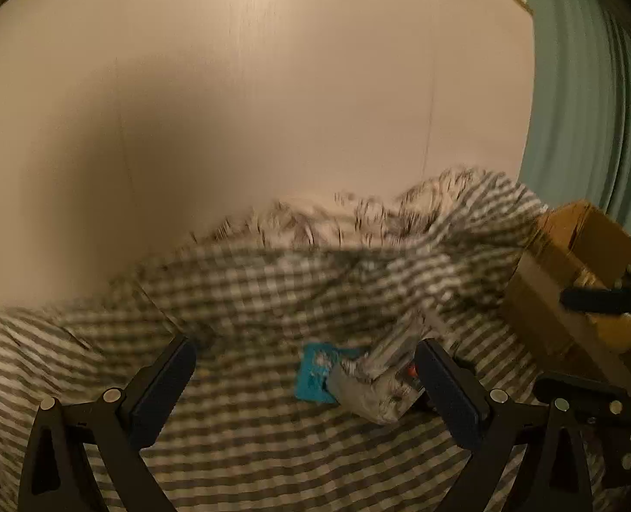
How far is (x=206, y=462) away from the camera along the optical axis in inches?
5.76

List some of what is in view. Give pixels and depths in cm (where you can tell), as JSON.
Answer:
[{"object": "silvery wrapped packet", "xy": [370, 386], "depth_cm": 16.7}, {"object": "blue packet", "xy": [314, 369], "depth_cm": 22.1}, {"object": "checked cover", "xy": [271, 443], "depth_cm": 16.7}, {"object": "cardboard box", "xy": [574, 270]}, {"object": "teal curtain", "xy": [595, 118]}, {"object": "pale wall", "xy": [271, 96], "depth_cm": 20.3}]

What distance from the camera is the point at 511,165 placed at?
15.45 inches

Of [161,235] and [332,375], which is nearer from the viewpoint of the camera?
[332,375]

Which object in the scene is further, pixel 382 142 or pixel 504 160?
pixel 504 160

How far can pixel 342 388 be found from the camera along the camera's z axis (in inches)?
6.98

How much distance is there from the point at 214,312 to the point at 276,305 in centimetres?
5.9

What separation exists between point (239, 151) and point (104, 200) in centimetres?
13.5

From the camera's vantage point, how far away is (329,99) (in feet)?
0.737

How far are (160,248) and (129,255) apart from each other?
3.6 cm

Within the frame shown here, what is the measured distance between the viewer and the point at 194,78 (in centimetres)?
16.5

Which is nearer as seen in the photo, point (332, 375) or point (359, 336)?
point (332, 375)

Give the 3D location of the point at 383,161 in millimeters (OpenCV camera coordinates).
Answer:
(79, -109, 288)

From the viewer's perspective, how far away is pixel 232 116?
199 millimetres

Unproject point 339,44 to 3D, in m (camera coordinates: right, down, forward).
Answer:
(0.024, -0.202, 0.194)

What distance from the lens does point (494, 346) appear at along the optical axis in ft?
0.754

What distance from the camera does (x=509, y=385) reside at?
19.2 cm

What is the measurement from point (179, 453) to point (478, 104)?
54.6cm
